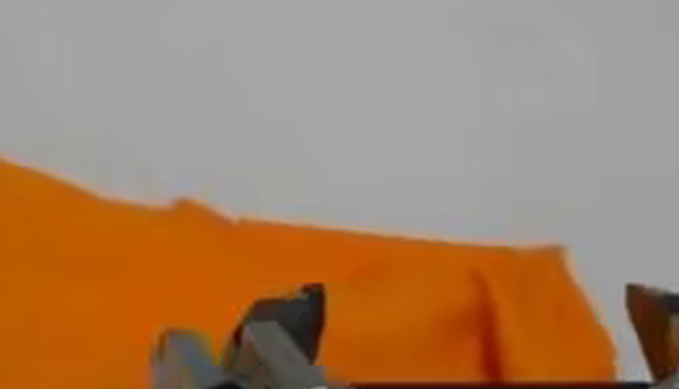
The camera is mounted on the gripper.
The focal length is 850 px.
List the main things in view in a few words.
orange fabric, pale grey surface, gripper fingers
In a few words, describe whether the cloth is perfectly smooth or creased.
slightly creased
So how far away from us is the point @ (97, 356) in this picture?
29.9 cm.
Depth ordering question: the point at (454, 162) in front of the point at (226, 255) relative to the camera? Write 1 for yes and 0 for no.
0
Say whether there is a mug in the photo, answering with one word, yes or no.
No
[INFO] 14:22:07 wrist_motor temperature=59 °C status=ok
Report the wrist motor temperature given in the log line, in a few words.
59 °C
